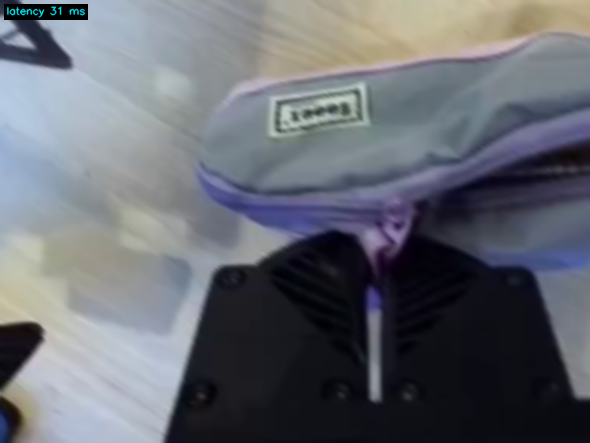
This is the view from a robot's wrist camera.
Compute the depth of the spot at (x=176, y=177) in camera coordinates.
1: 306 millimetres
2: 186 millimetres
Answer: 1
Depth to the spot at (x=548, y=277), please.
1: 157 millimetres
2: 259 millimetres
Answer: 2
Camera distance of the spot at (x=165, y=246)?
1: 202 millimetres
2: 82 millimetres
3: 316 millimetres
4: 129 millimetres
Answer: 3
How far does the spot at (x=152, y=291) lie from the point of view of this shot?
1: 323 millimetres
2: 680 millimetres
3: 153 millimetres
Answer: 1
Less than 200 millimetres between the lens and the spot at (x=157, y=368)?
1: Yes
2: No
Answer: 2
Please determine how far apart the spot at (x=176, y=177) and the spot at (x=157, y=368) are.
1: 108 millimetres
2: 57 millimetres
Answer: 1
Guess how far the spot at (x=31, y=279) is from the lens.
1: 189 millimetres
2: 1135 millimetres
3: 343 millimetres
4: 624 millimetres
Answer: 3
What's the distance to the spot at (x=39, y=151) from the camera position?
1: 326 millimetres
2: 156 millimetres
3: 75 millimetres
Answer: 1
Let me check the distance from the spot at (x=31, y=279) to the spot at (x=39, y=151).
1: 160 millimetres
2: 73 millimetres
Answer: 2
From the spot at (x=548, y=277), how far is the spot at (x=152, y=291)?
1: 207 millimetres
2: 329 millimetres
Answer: 1
